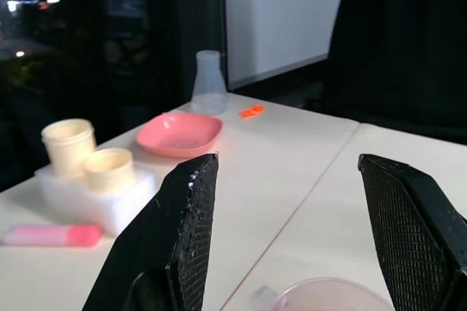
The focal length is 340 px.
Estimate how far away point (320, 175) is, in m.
0.550
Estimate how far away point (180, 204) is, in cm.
7.0
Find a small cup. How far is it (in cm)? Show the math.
Pixel: (109, 169)
Edges: (85, 175), (132, 167)
Apparent size = √((132 − 85)² + (175 − 167)²) = 48 px
Physical size ≈ 5.6 cm
Distance = focal length × physical size ÷ apparent size = 340 × 5.6 ÷ 48 = 39.7 cm
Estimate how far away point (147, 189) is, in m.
0.454
